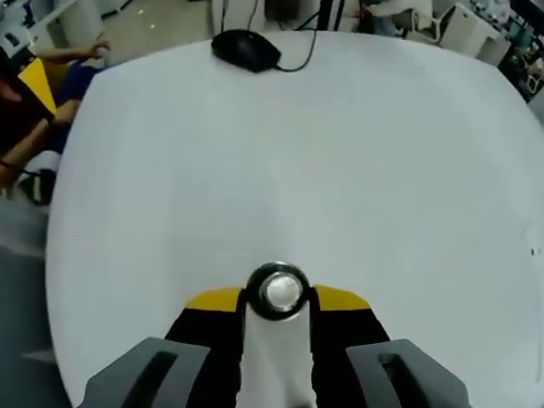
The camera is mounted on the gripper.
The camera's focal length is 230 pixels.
Checking: how far is pixel (144,330) from my camera right now? In mm, please. Leave out the unit.
145
Measure the straight-line distance from the silver washer at (278,290) to pixel (396,277). In mm, please. Leave out the unit.
117
Compute the depth of pixel (292,243) in camera coordinates. In mm, please. Leave out the unit.
182
